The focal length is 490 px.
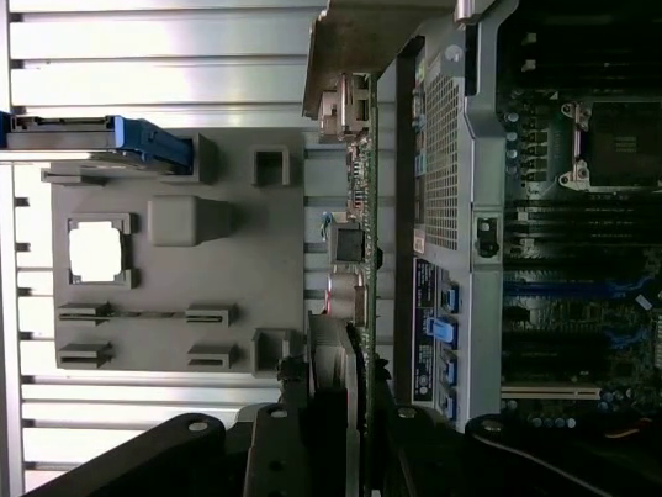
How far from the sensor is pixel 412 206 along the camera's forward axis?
0.40 meters

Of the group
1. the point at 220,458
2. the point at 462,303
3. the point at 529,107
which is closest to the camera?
the point at 220,458

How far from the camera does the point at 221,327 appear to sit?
41.5cm

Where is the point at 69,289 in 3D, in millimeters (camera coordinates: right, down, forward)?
(-226, 35, 407)

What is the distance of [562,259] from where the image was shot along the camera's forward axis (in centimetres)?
39.8

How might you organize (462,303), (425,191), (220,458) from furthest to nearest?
(425,191) > (462,303) > (220,458)

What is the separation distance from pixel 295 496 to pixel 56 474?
46.5cm

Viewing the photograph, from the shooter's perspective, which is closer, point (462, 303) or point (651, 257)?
point (462, 303)

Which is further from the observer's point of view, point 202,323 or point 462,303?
point 202,323

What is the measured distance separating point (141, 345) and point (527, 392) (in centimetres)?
32.3

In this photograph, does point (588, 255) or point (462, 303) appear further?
point (588, 255)

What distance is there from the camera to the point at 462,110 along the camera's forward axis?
0.848ft

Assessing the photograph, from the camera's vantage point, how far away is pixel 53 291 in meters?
0.41

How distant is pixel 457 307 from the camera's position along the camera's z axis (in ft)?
0.89

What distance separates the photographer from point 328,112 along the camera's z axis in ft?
0.49

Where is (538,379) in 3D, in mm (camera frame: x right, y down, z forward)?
(169, 107, 406)

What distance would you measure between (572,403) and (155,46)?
1.506ft

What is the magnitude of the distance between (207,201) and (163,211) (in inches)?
1.69

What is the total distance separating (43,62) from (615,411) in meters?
0.57

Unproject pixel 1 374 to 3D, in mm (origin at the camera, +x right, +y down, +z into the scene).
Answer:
(-300, 115, 425)

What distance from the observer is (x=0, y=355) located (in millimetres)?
425

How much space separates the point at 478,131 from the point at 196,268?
0.26 metres

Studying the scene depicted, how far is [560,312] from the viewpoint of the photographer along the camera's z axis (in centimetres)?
40.4
